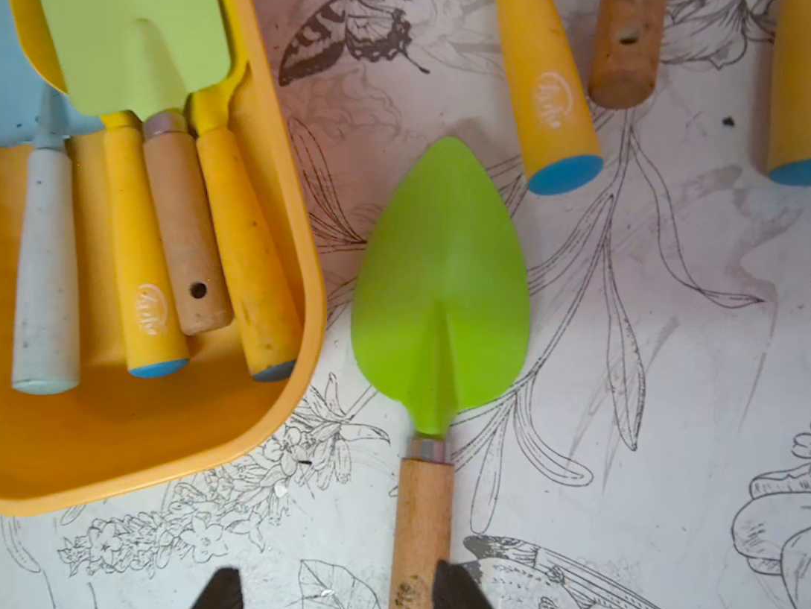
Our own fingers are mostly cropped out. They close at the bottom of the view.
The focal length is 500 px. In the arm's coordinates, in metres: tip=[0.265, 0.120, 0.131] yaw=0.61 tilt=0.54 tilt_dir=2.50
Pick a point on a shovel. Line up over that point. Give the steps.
Shovel: pixel (442, 287)
Where the gripper would land: (396, 450)
Gap right in the picture ≈ 0.020 m
Gap up in the picture ≈ 0.065 m
Picture right, in the arm's axes = (cos(yaw), sin(yaw)) = (cos(0.61), sin(0.61)) = (0.820, 0.573)
Picture up, in the arm's axes = (-sin(yaw), cos(yaw)) = (-0.573, 0.820)
Move = gap right × picture right + gap up × picture up = 0.020 × (0.820, 0.573) + 0.065 × (-0.573, 0.820) = (-0.021, 0.065) m
New position = tip + move = (0.265, 0.120) + (-0.021, 0.065) = (0.244, 0.185) m
Length of the move = √((-0.021)² + 0.065²) = 0.068 m
Lined up before the move (within 0.02 m)? 0.068 ≥ 0.02, so no
